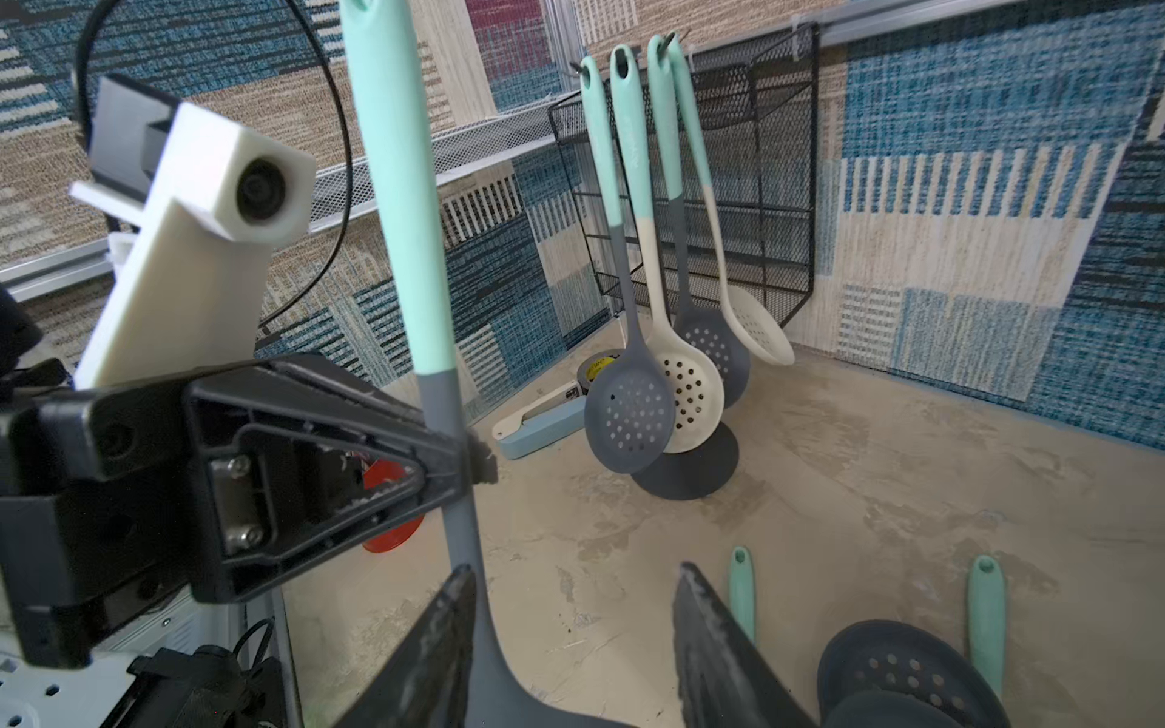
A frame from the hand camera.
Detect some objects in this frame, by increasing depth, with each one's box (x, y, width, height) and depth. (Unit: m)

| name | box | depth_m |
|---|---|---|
| mint green utensil handle | [339, 0, 117, 375] | 0.112 |
| mint green utensil handle | [610, 44, 44, 177] | 0.289 |
| mint green utensil handle | [647, 35, 36, 165] | 0.296 |
| mint green utensil handle | [580, 56, 43, 172] | 0.301 |
| mint green utensil handle | [667, 40, 45, 147] | 0.314 |
| mint green utensil handle | [968, 555, 39, 141] | 0.325 |
| mint green utensil handle | [729, 547, 26, 96] | 0.376 |
| white slotted skimmer | [610, 45, 114, 408] | 0.408 |
| white slotted skimmer | [667, 41, 128, 324] | 0.472 |
| black utensil stand | [632, 422, 108, 78] | 0.494 |
| black wire mesh basket | [549, 25, 269, 301] | 0.500 |
| yellow tape roll | [577, 349, 46, 43] | 0.685 |

